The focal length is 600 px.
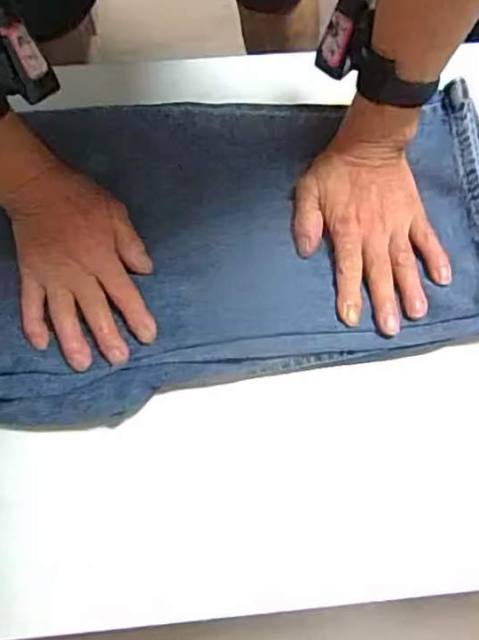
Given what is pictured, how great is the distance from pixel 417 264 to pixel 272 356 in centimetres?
14.3

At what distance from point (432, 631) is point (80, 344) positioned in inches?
29.92

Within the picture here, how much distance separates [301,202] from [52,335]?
235mm

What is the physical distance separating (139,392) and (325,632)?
0.747 meters

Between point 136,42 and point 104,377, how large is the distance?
2.587 ft

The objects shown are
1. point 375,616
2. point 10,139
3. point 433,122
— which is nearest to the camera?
point 10,139

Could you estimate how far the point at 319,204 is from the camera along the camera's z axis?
50.7 cm

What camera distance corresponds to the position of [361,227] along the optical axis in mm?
496

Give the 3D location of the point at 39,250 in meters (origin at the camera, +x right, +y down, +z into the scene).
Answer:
(-0.165, -0.057, 0.496)

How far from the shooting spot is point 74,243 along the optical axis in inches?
18.99

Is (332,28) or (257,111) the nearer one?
(332,28)

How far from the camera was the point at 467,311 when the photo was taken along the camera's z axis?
47.8 centimetres

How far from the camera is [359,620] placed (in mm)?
979

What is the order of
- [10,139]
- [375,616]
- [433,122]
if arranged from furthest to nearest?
[375,616], [433,122], [10,139]

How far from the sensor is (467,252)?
491 millimetres

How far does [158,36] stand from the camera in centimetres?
105.4

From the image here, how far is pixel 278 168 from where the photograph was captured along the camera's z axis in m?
0.537

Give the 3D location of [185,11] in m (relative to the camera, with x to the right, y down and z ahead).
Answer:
(-0.092, -0.531, 1.050)

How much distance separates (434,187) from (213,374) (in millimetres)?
249

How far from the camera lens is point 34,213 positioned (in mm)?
500

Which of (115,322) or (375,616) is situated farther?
(375,616)

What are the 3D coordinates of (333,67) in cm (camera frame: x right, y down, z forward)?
(7.6, -20.5, 49.2)
